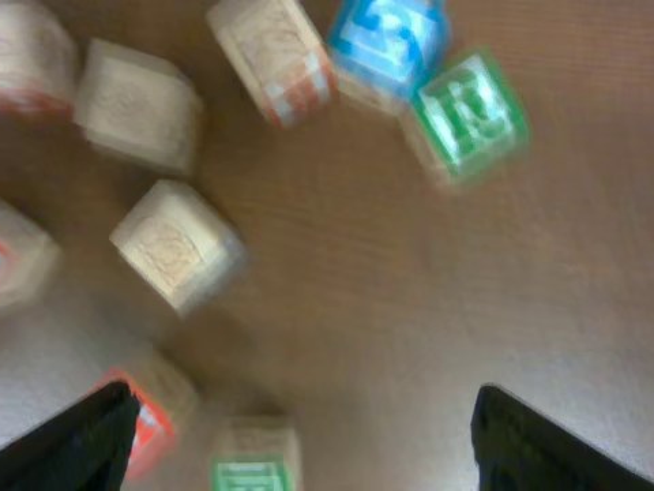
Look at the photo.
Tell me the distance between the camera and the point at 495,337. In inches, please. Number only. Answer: 7
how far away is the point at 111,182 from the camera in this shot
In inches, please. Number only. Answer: 7
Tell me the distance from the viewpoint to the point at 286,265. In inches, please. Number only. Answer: 7
